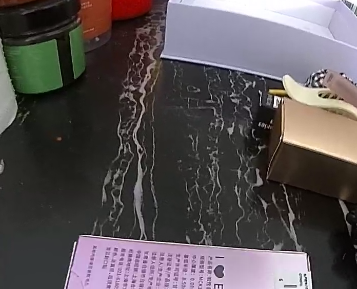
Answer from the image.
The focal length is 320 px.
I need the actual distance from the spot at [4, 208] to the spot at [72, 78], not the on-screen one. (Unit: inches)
roughly 4.9 inches
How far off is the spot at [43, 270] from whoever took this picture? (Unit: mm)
Depth: 140 millimeters.
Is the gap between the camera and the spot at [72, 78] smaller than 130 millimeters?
no
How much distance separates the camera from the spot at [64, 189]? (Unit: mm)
I'd say 179 millimeters.
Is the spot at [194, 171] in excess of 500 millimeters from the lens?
no
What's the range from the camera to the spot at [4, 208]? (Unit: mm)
About 165 millimeters from the camera.
